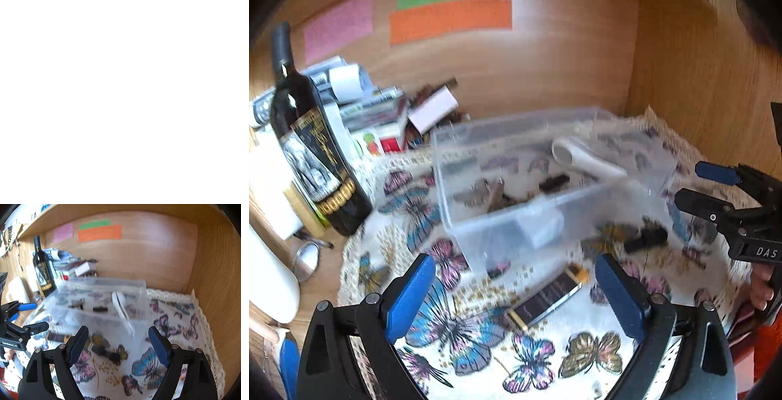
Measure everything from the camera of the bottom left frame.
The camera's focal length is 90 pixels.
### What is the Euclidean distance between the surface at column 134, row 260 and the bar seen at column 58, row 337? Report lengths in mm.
Roughly 371 mm.

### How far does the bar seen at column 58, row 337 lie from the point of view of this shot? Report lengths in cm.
17.9 cm, roughly.

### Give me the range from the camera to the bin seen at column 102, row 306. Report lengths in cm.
The bin seen at column 102, row 306 sits about 28.6 cm away.

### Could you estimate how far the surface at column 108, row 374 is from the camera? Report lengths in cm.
Depth: 13.6 cm.

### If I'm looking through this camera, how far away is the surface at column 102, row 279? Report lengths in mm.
Close to 286 mm.

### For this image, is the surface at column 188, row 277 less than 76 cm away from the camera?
Yes.

